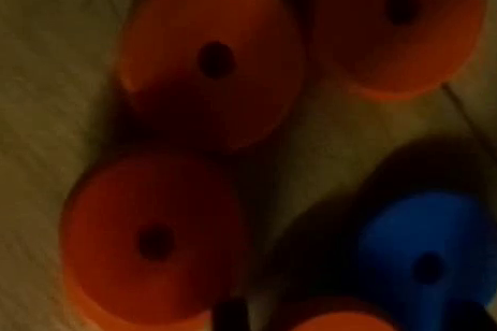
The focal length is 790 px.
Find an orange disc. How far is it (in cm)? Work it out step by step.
Pixel: (210, 52)
Edges: (135, 12), (291, 105)
Size in pixels = √((291 - 135)² + (105 - 12)²) = 182 px
True size ≈ 3.5 cm
Distance from the camera = focal length × true size / size in pixels = 790 × 3.5 / 182 = 15.2 cm
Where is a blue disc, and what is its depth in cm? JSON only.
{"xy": [430, 245], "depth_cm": 17.0}
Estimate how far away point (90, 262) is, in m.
0.150
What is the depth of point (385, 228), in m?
0.168
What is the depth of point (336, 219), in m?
0.176
